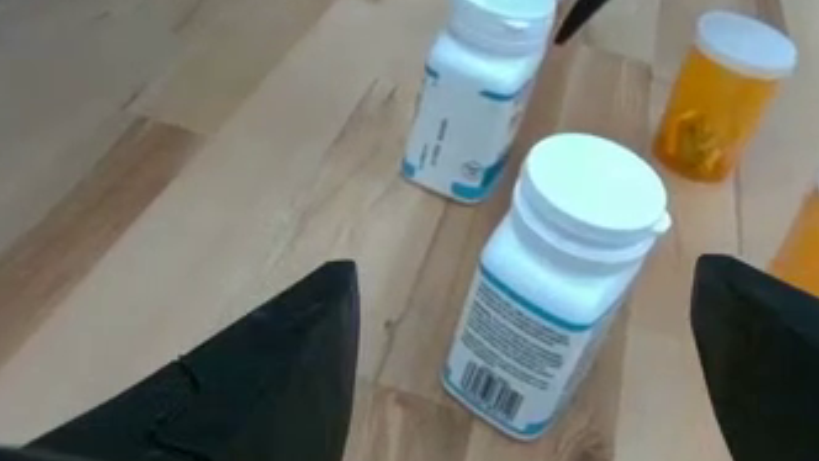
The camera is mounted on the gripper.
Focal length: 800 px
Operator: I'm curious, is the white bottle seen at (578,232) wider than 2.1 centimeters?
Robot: Yes
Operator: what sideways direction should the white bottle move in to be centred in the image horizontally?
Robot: Left
